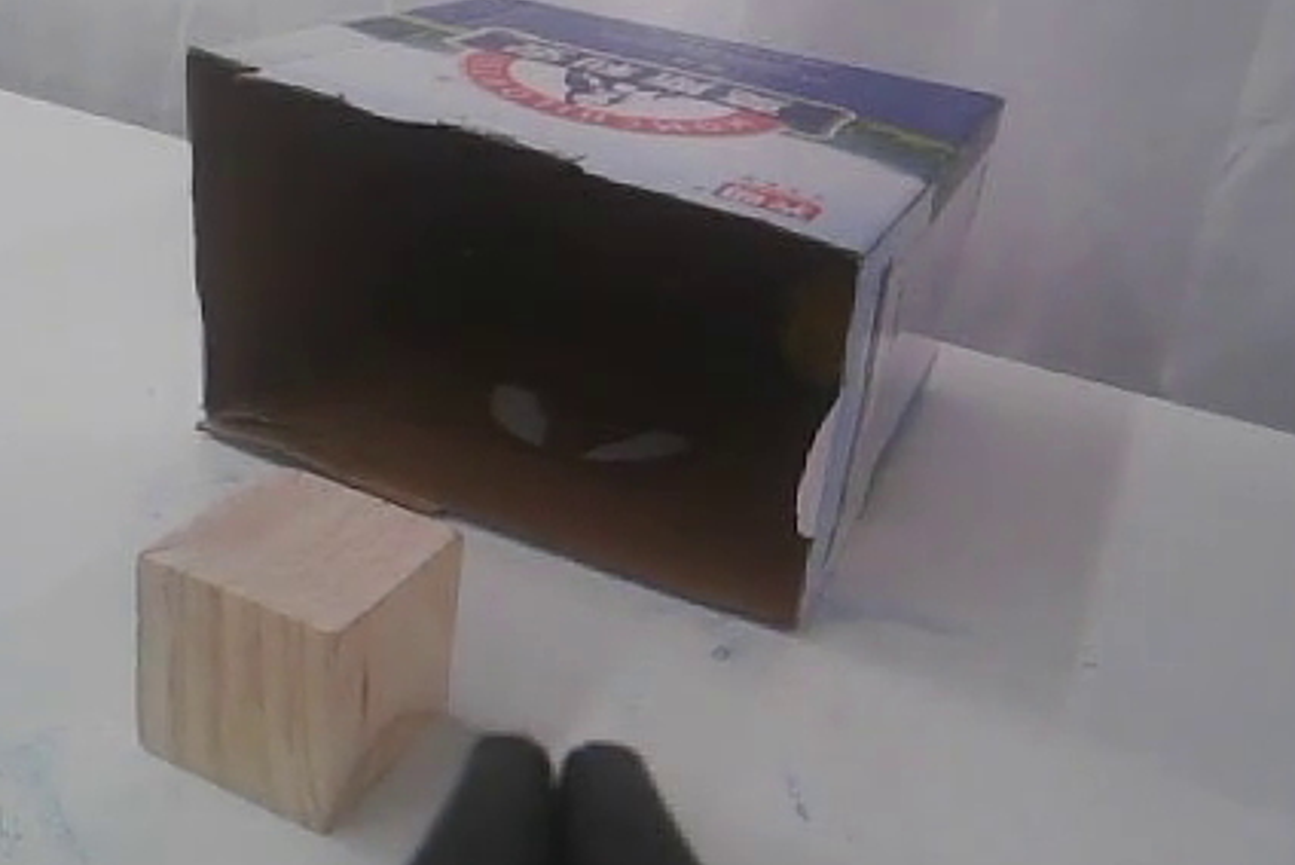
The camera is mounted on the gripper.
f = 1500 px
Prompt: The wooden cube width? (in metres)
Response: approximately 0.09 m

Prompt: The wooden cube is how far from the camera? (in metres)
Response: approximately 0.36 m

